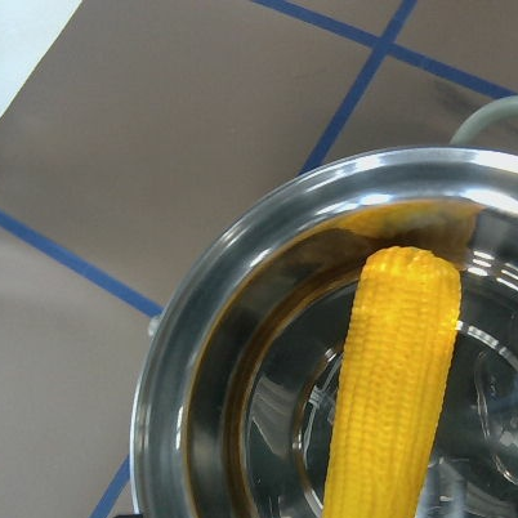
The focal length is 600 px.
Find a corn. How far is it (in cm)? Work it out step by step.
Position in the image: (406, 303)
Endpoints: (333, 425), (432, 445)
Apparent size = √((432 - 333)² + (445 - 425)²) = 101 px
True size ≈ 4.5 cm
Depth = focal length × true size / apparent size = 600 × 4.5 / 101 = 26.7 cm
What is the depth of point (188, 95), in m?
0.429
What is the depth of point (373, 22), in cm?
41.7
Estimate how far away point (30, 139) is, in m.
0.444
